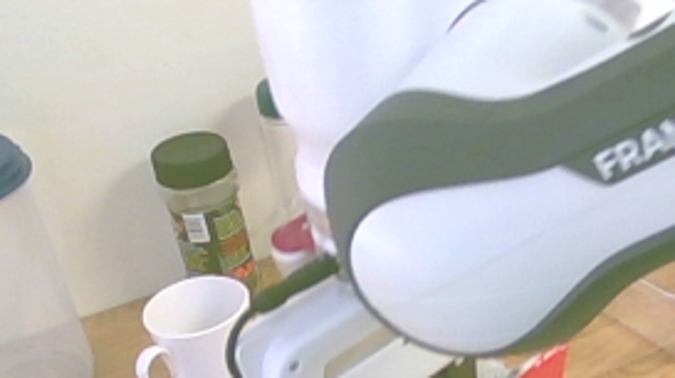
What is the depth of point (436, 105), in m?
0.295
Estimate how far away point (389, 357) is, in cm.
49.1
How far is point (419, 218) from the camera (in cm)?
29.2
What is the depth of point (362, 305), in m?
0.461
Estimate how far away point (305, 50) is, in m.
0.373
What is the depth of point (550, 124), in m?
0.268
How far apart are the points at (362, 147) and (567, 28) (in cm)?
8.4
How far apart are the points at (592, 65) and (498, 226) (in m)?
0.052
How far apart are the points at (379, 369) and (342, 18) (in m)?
0.187
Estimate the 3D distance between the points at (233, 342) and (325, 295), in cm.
4.8
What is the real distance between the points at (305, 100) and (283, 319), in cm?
10.8
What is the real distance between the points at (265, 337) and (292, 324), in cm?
1.3
